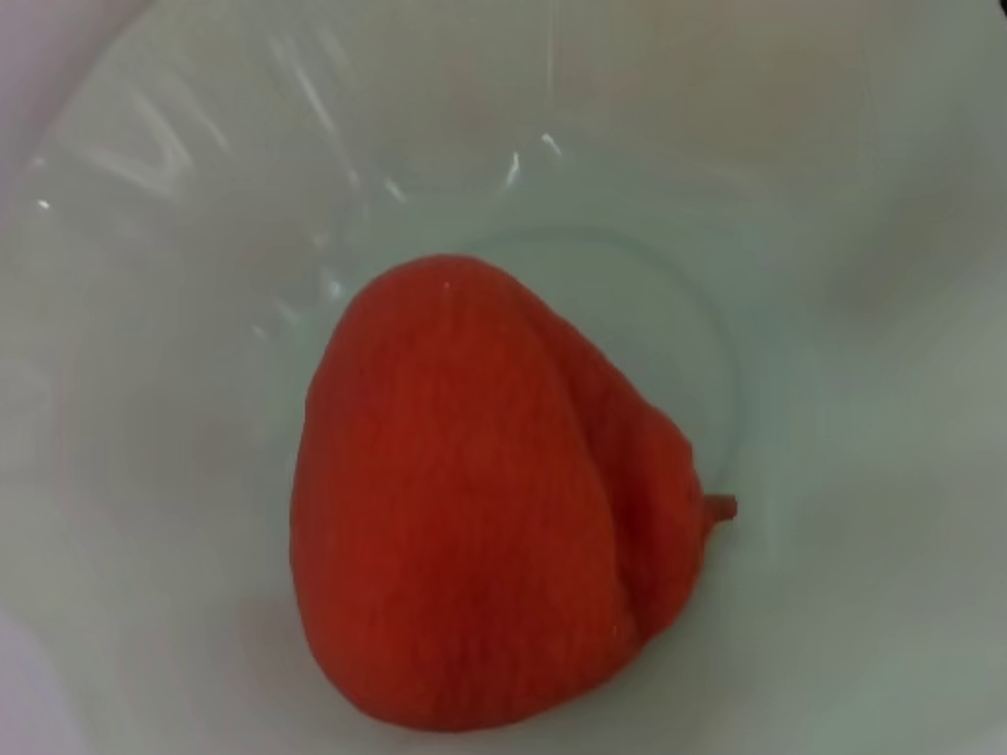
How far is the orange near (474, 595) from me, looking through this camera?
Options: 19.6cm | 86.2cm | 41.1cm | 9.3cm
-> 19.6cm
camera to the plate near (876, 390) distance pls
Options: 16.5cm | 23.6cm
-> 23.6cm
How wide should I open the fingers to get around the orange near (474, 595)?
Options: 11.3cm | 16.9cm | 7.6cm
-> 7.6cm
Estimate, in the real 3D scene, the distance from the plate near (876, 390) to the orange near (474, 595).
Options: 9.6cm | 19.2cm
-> 9.6cm
